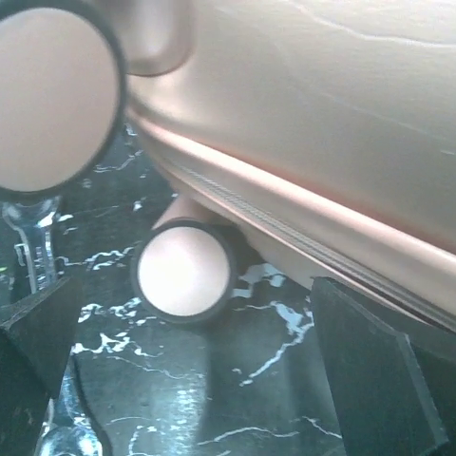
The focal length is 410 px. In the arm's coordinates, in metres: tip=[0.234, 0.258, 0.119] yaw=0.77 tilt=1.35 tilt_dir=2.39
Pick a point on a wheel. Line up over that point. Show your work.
Wheel: at (183, 260)
Spot straight below the gripper: (231, 343)
Offset right in the image ≈ -0.017 m
Offset up in the image ≈ 0.033 m
Image right, in the arm's axes = (cos(yaw), sin(yaw)) = (cos(0.77), sin(0.77)) = (0.718, 0.696)
Image up, in the arm's axes = (-sin(yaw), cos(yaw)) = (-0.696, 0.718)
Move = offset right × image right + offset up × image up = -0.017 × (0.718, 0.696) + 0.033 × (-0.696, 0.718) = (-0.035, 0.012) m
New position = tip + move = (0.234, 0.258) + (-0.035, 0.012) = (0.199, 0.270) m
Distance to move = √((-0.035)² + 0.012²) = 0.037 m
Lined up already (within 0.02 m)? 0.037 ≥ 0.02, so no
